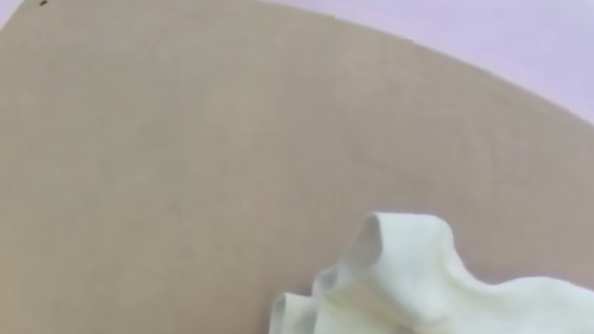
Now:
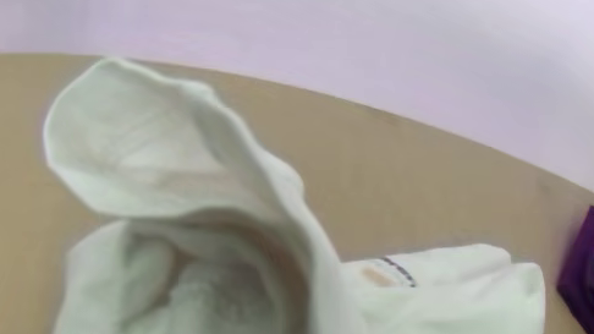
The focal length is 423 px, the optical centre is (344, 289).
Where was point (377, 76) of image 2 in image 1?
out of view
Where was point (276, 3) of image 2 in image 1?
[523, 14]
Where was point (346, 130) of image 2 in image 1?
out of view
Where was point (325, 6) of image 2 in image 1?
[566, 27]
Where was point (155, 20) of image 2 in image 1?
[398, 7]
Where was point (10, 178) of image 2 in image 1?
[296, 142]
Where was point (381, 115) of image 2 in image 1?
out of view
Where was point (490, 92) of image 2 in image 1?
out of view
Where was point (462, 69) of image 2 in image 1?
out of view
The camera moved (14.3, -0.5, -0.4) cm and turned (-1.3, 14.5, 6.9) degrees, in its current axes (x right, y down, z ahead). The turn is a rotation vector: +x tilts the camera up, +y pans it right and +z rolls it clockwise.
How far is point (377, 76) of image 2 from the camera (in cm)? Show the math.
Same point in image 1: out of view, so can't triangulate
Depth by eye ≈ 54.3 cm
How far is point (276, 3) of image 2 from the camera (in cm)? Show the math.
Same point in image 1: (523, 14)
Lens distortion: too large to triangulate
Depth by eye ≈ 40.0 cm
